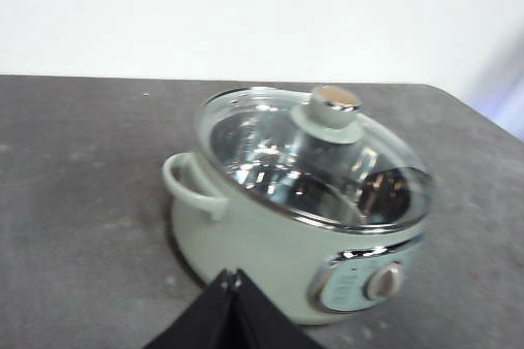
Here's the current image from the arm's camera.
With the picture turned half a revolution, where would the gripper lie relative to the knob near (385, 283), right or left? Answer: right
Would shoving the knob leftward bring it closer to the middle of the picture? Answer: yes
